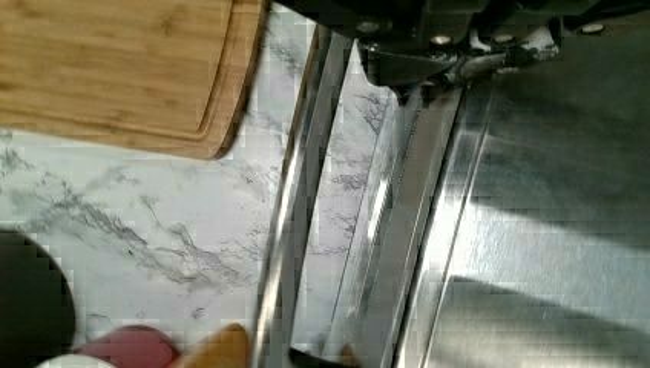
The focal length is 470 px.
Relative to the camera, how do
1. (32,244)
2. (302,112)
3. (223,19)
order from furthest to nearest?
(32,244) > (223,19) > (302,112)

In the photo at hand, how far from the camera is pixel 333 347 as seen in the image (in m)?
0.41

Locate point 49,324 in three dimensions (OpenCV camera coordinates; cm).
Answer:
(-24.9, 12.8, 41.8)

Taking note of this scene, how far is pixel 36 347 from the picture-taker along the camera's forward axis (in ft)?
1.32

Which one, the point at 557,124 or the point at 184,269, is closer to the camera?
the point at 557,124

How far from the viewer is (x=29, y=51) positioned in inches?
16.52

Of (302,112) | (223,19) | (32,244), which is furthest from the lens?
(32,244)

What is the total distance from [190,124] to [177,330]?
0.19 meters

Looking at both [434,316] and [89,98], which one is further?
[89,98]

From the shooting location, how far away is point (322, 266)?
414 mm

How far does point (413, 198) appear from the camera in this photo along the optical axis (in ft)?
0.64

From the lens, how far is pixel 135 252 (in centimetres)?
43.3

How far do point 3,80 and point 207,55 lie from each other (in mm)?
192

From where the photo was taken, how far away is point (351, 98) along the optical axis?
404 millimetres

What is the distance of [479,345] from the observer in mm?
191

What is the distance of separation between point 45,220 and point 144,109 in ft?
0.49

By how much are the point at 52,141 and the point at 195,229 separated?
0.517 ft

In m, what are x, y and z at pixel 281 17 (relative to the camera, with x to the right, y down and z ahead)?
(-0.044, -0.140, 0.410)

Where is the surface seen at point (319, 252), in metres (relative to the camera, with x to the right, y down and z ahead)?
(-0.011, 0.064, 0.414)

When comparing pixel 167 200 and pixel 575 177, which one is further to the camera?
pixel 167 200

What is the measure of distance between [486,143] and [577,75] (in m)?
0.04

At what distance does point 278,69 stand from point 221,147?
84mm

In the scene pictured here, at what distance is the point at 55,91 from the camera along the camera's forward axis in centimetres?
41.8
